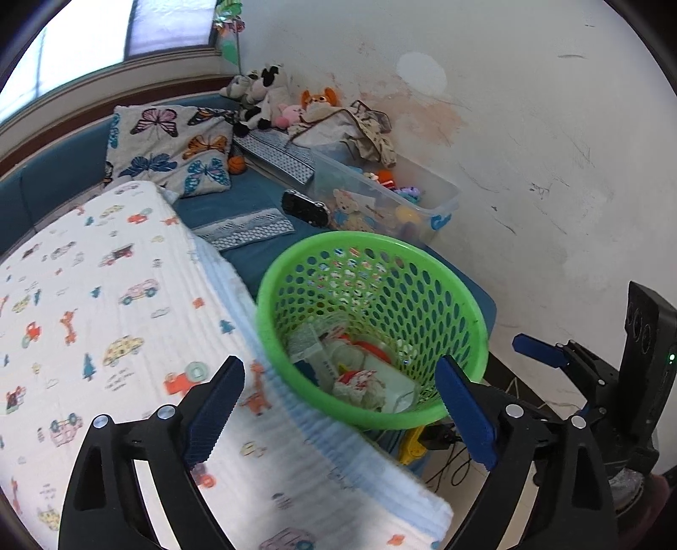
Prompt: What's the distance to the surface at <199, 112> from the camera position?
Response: 32.7 inches.

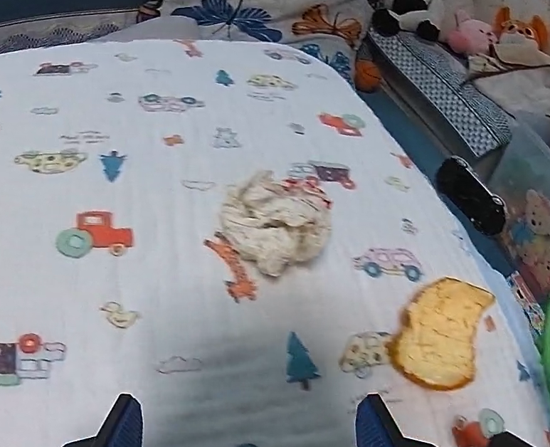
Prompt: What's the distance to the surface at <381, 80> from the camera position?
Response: 47.9 inches.

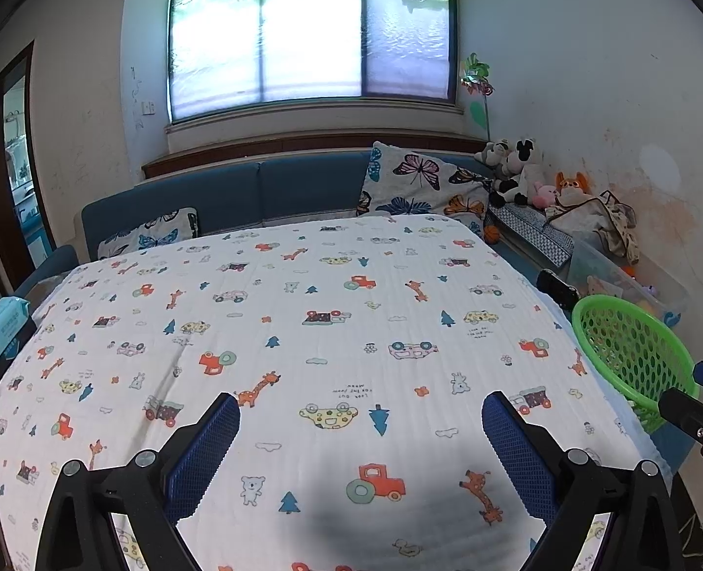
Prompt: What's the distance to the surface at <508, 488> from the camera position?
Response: 7.0 inches.

